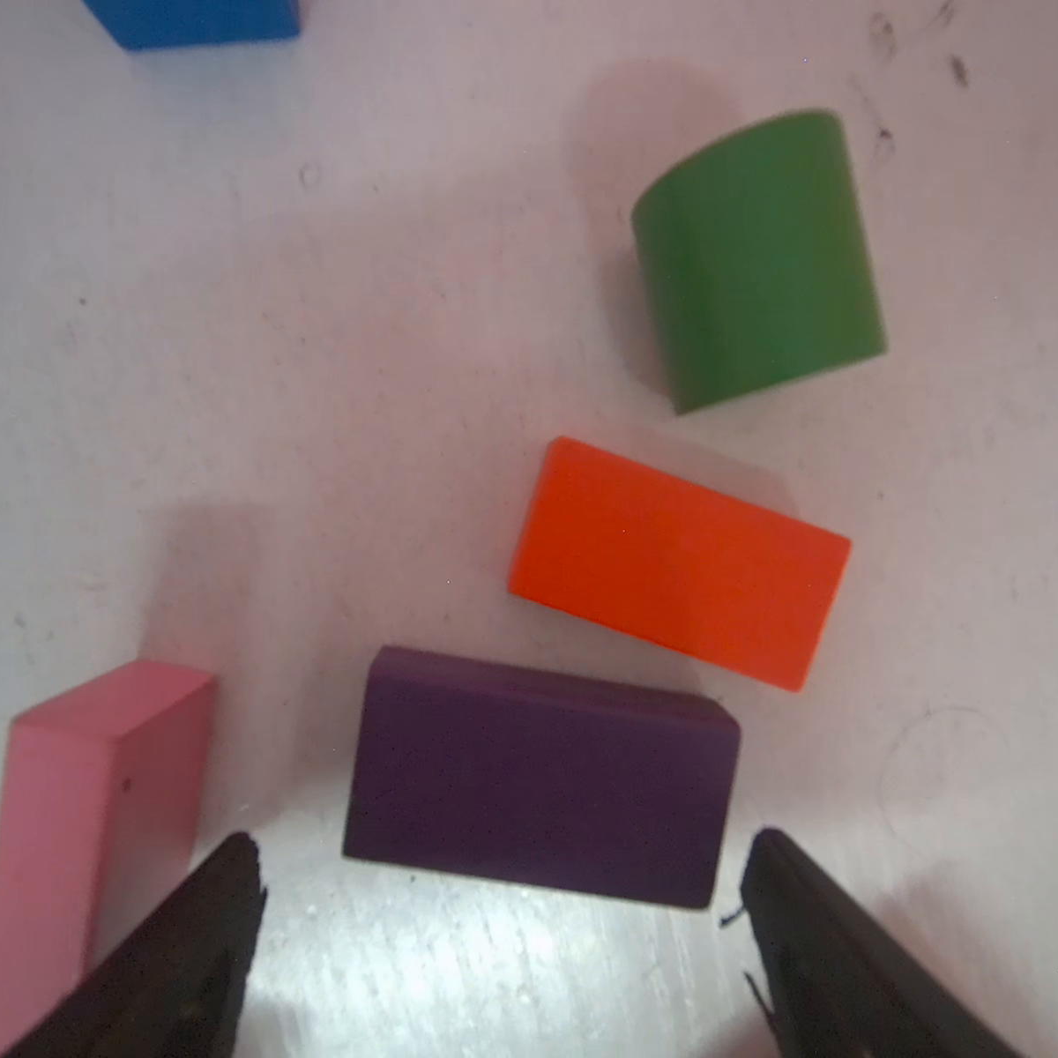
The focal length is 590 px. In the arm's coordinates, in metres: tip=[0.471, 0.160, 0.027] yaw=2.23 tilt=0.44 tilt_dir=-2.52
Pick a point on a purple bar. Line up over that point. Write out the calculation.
Purple bar: at (536, 778)
Going straight down, the gripper lands at: (505, 855)
Gap right in the picture ≈ 0.004 m
Gap up in the picture ≈ 0.012 m
Picture right, in the arm's axes = (cos(yaw), sin(yaw)) = (cos(2.23), sin(2.23)) = (-0.612, 0.790)
Picture up, in the arm's axes = (-sin(yaw), cos(yaw)) = (-0.790, -0.612)
Move = gap right × picture right + gap up × picture up = 0.004 × (-0.612, 0.790) + 0.012 × (-0.790, -0.612) = (-0.012, -0.004) m
New position = tip + move = (0.471, 0.160) + (-0.012, -0.004) = (0.459, 0.156) m
Distance to move = √((-0.012)² + (-0.004)²) = 0.013 m
Lined up to begin with (within 0.02 m)? 0.013 < 0.02, so yes
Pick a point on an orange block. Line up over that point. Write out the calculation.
Orange block: at (676, 558)
Going straight down, the gripper lands at: (505, 855)
Gap right in the picture ≈ 0.026 m
Gap up in the picture ≈ 0.047 m
Picture right, in the arm's axes = (cos(yaw), sin(yaw)) = (cos(2.23), sin(2.23)) = (-0.612, 0.790)
Picture up, in the arm's axes = (-sin(yaw), cos(yaw)) = (-0.790, -0.612)
Move = gap right × picture right + gap up × picture up = 0.026 × (-0.612, 0.790) + 0.047 × (-0.790, -0.612) = (-0.053, -0.008) m
New position = tip + move = (0.471, 0.160) + (-0.053, -0.008) = (0.418, 0.152) m
Distance to move = √((-0.053)² + (-0.008)²) = 0.054 m
Lined up to begin with (within 0.02 m)? 0.054 ≥ 0.02, so no
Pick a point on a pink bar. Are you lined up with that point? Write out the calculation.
Pink bar: at (87, 823)
Going straight down, the gripper lands at: (505, 855)
Gap right in the picture ≈ -0.057 m
Gap up in the picture ≈ 0.013 m
Picture right, in the arm's axes = (cos(yaw), sin(yaw)) = (cos(2.23), sin(2.23)) = (-0.612, 0.790)
Picture up, in the arm's axes = (-sin(yaw), cos(yaw)) = (-0.790, -0.612)
Move = gap right × picture right + gap up × picture up = -0.057 × (-0.612, 0.790) + 0.013 × (-0.790, -0.612) = (0.025, -0.053) m
New position = tip + move = (0.471, 0.160) + (0.025, -0.053) = (0.496, 0.107) m
Distance to move = √(0.025² + (-0.053)²) = 0.059 m
Lined up (within 0.02 m)? 0.059 ≥ 0.02, so no
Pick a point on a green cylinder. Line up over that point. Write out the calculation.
Green cylinder: at (757, 255)
Going straight down, the gripper lands at: (505, 855)
Gap right in the picture ≈ 0.032 m
Gap up in the picture ≈ 0.085 m
Picture right, in the arm's axes = (cos(yaw), sin(yaw)) = (cos(2.23), sin(2.23)) = (-0.612, 0.790)
Picture up, in the arm's axes = (-sin(yaw), cos(yaw)) = (-0.790, -0.612)
Move = gap right × picture right + gap up × picture up = 0.032 × (-0.612, 0.790) + 0.085 × (-0.790, -0.612) = (-0.087, -0.027) m
New position = tip + move = (0.471, 0.160) + (-0.087, -0.027) = (0.384, 0.133) m
Distance to move = √((-0.087)² + (-0.027)²) = 0.091 m
Lined up to begin with (within 0.02 m)? 0.091 ≥ 0.02, so no
